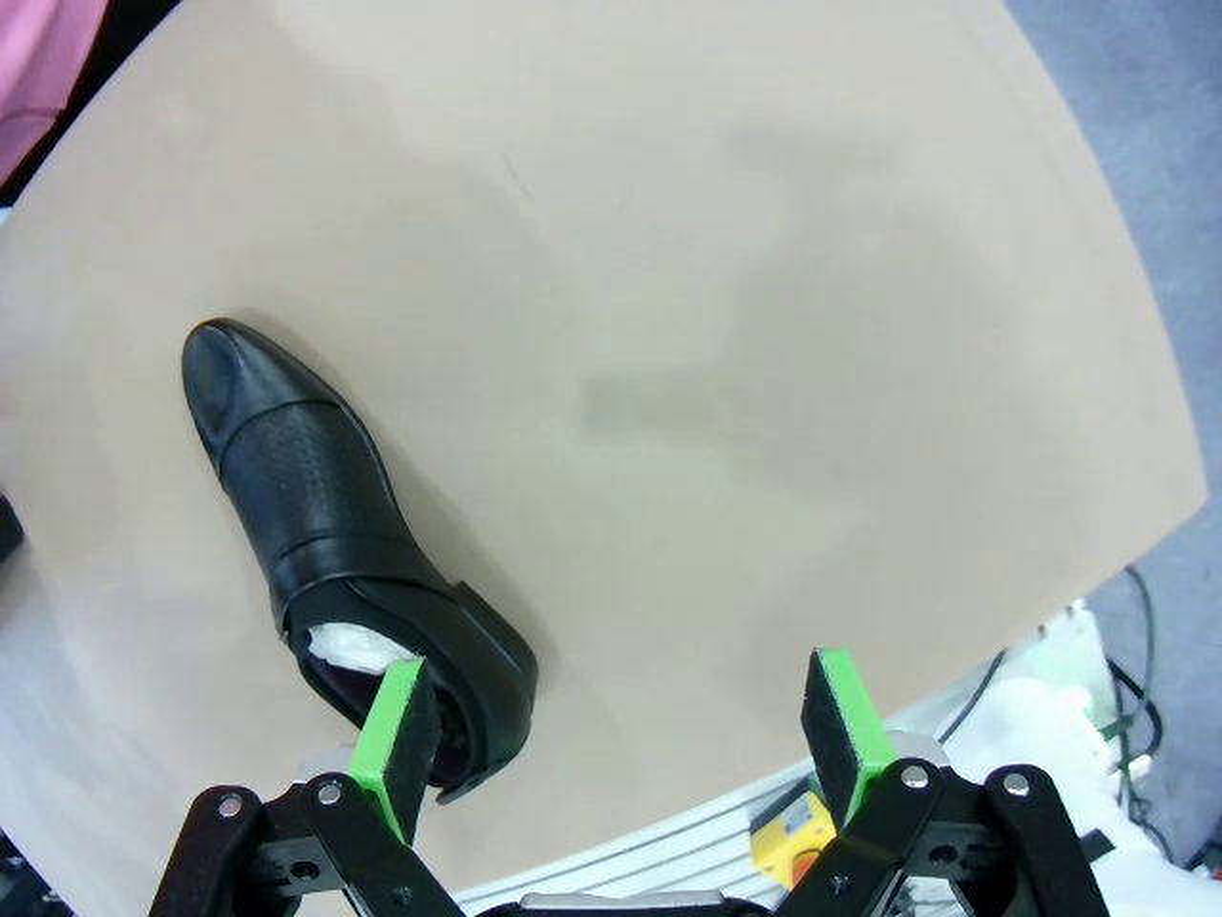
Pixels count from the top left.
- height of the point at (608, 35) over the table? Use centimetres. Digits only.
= 0.0
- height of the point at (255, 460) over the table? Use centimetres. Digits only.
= 5.2
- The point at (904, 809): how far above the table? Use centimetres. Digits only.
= 25.8
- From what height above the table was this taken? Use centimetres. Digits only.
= 33.3
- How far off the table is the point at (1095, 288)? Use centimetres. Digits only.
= 0.0
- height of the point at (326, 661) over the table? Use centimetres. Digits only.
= 8.4
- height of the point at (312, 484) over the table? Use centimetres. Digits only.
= 5.8
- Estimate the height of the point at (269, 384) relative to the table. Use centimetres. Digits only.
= 3.7
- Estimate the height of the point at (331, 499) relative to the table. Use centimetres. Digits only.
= 5.9
